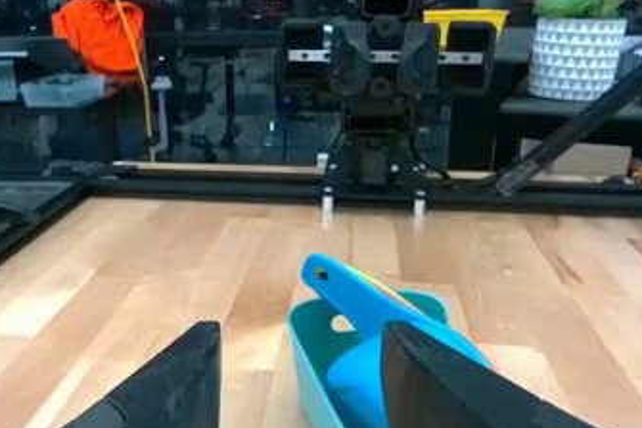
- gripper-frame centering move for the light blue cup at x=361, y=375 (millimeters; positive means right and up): [48, -111]
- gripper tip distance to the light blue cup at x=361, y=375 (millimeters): 205
